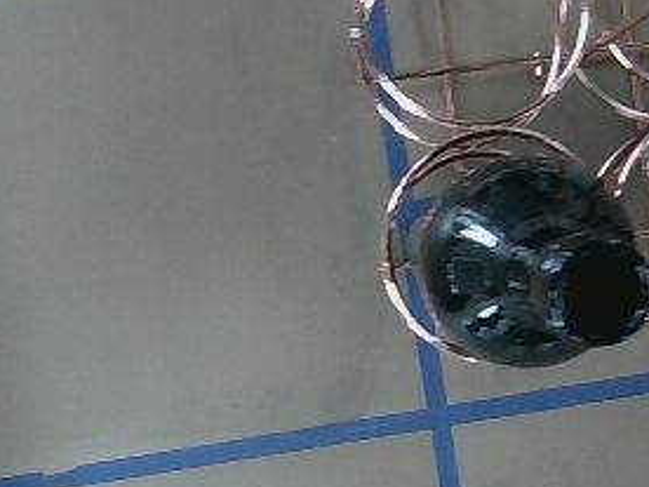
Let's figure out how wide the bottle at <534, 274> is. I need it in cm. 6.8 centimetres
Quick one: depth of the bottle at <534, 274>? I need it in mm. 283 millimetres
